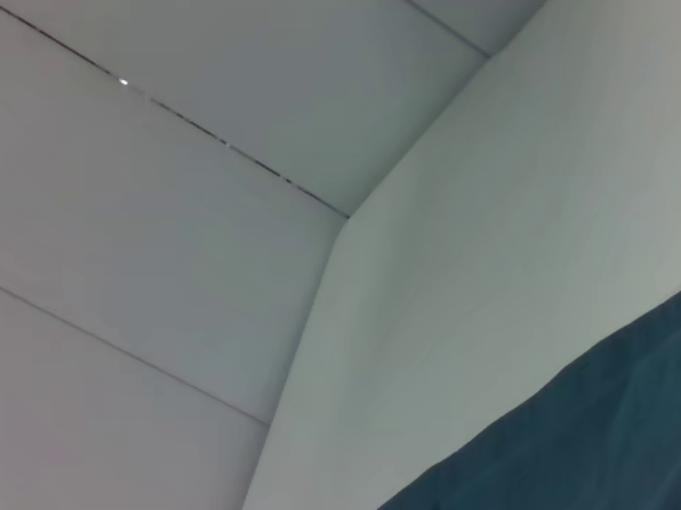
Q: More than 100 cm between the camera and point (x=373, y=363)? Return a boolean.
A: False
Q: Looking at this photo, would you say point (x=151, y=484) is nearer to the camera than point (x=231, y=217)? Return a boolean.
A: True
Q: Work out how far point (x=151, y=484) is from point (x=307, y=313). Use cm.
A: 33.4 cm
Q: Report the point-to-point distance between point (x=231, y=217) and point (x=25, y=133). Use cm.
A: 28.7 cm
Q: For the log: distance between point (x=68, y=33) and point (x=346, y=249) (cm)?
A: 47.6 cm
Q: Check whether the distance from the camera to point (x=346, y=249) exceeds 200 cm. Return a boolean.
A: False
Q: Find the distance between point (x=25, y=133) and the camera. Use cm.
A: 114.4 cm
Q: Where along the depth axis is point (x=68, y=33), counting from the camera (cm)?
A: 119.9 cm
